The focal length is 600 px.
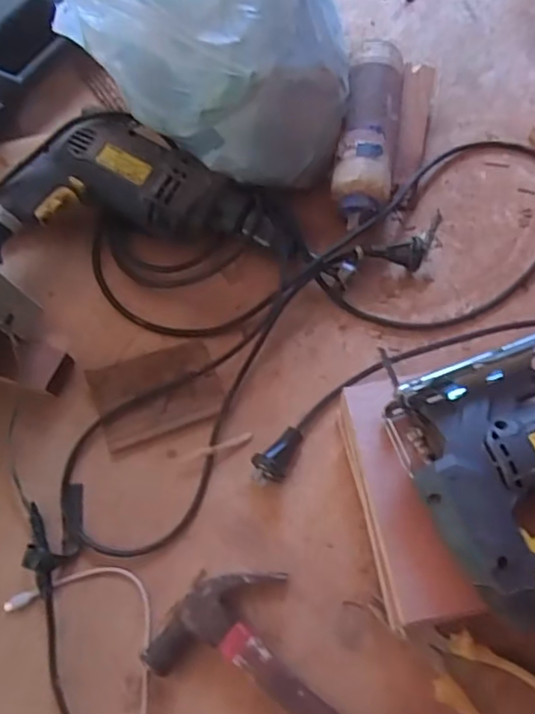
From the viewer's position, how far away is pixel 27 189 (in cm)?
59.0

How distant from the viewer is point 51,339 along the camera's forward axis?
2.004 feet

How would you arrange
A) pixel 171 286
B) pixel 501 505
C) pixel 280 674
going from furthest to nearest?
pixel 171 286
pixel 280 674
pixel 501 505

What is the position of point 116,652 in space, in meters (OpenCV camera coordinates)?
(-0.133, 0.261, 0.517)

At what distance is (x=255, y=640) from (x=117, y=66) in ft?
1.67

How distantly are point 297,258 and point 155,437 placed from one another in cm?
22.7

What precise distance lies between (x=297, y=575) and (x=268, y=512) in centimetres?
6.2

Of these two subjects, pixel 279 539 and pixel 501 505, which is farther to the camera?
pixel 279 539

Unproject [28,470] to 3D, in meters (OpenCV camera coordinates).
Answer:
(-0.226, 0.108, 0.566)

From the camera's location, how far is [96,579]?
532mm

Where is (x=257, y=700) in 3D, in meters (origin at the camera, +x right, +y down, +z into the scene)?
(-0.009, 0.295, 0.497)

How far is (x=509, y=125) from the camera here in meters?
0.67

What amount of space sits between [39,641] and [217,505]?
0.19 m

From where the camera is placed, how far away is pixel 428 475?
44.5 cm

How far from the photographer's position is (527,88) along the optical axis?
0.68m

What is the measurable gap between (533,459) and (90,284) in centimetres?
45.6

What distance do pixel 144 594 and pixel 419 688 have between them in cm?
25.1

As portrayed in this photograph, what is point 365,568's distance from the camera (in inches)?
20.67

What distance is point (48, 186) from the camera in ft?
1.95

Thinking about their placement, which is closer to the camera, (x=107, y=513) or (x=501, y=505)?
(x=501, y=505)

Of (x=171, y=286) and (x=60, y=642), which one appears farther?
(x=171, y=286)

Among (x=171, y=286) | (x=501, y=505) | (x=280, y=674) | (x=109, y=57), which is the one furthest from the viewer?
(x=171, y=286)

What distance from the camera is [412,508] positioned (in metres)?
0.49
